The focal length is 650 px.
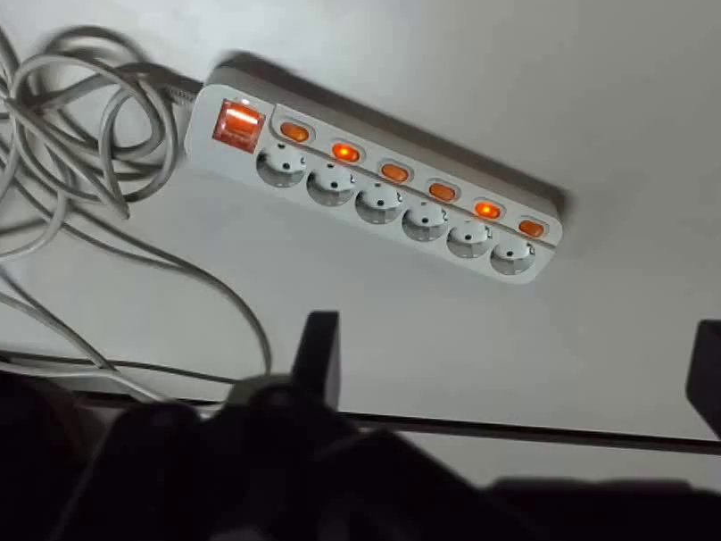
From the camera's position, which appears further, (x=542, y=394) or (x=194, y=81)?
(x=542, y=394)

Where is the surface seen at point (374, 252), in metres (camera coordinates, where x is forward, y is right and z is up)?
(0.614, 0.013, 0.017)

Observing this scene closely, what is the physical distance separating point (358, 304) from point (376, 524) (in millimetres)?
567

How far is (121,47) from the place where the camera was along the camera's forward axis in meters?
0.509

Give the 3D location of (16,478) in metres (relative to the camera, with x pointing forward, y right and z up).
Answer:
(0.683, -0.346, -0.209)

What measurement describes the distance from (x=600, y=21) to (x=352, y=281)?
315 millimetres

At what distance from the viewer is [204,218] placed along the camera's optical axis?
1.971 feet

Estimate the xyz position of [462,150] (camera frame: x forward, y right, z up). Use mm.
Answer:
(545, 86, 101)

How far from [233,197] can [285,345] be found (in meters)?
0.182

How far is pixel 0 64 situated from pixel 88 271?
0.203 m

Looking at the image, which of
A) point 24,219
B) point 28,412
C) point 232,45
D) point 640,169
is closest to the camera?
point 232,45

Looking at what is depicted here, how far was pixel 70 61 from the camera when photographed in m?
0.483

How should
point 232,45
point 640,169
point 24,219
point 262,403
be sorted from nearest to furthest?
1. point 262,403
2. point 232,45
3. point 640,169
4. point 24,219

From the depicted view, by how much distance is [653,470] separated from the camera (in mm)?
800

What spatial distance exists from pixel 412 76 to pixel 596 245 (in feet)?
0.778

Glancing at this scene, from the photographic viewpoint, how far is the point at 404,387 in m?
0.727

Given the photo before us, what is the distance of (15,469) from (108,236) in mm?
270

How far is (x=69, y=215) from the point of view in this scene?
1.977ft

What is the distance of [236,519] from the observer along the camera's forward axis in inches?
4.56

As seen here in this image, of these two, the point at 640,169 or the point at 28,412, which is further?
the point at 28,412

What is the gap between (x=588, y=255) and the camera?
1.987ft

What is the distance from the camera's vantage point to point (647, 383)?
71.3cm

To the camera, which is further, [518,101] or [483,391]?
[483,391]
